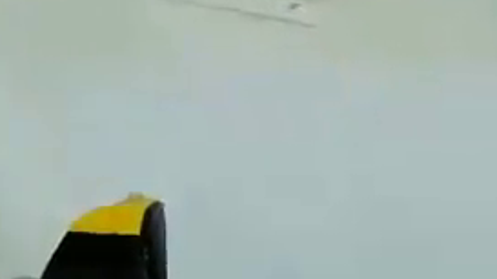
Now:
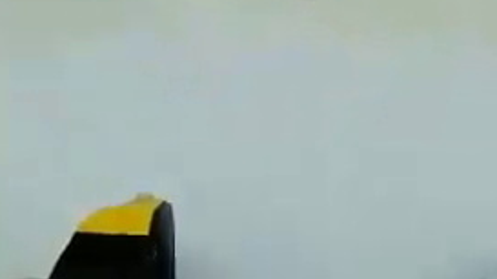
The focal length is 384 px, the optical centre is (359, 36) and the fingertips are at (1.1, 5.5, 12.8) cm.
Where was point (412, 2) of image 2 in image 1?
[410, 36]
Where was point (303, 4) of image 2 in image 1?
[300, 33]
